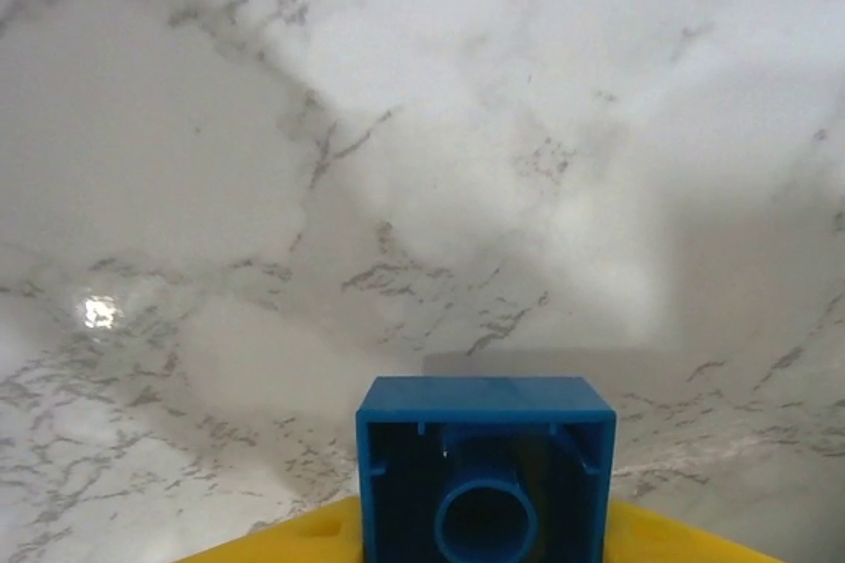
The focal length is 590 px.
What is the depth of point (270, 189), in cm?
9.7
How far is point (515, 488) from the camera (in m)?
0.07
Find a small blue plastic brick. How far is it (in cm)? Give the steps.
Location: (485, 471)
Edges: (365, 544), (602, 544)
Size in the image = 602 − 365 = 237 px
Actual size ≈ 3.1 cm
Distance from the camera = focal length × actual size / size in the image = 590 × 3.1 / 237 = 7.7 cm
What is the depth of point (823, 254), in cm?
10.9
